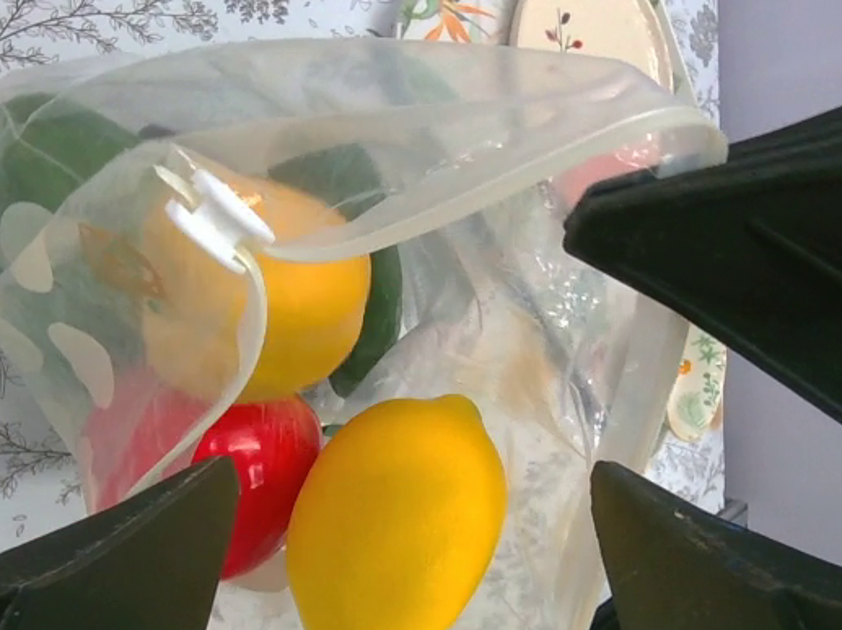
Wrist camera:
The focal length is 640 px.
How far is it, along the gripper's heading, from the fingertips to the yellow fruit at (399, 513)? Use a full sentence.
The fingertips would draw even with the yellow fruit at (399, 513) after a forward move of 0.006 m.
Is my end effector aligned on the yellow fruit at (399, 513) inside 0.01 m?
No
